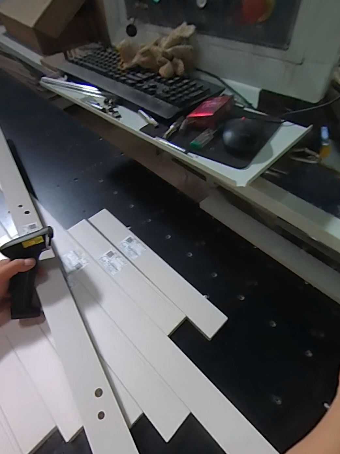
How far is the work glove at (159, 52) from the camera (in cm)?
56.0
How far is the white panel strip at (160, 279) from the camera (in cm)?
55.1
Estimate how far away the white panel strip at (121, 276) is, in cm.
54.6
